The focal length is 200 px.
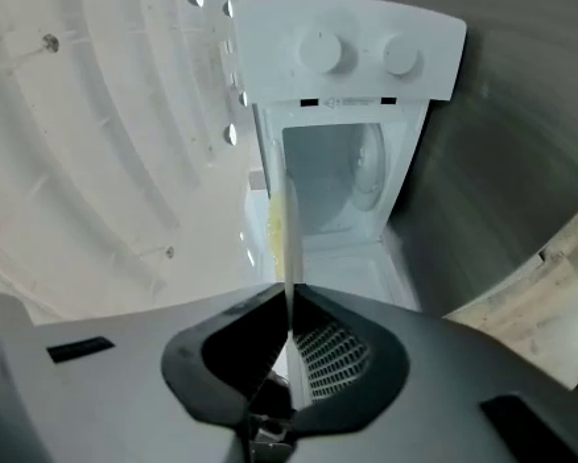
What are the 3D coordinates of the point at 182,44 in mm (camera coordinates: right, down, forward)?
(-2687, -4380, 3146)

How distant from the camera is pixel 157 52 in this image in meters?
2.581

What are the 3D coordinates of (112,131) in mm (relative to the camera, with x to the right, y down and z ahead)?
(-2858, -1441, 2299)

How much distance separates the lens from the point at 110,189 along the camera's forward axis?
2.432 metres

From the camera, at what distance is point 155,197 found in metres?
3.530

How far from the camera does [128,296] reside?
2.728 m

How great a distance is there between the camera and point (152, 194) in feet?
11.289

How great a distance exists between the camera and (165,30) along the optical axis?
8.218 feet

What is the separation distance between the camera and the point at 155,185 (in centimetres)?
348.0

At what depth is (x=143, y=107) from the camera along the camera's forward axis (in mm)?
2781

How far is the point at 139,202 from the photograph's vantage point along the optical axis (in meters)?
3.095
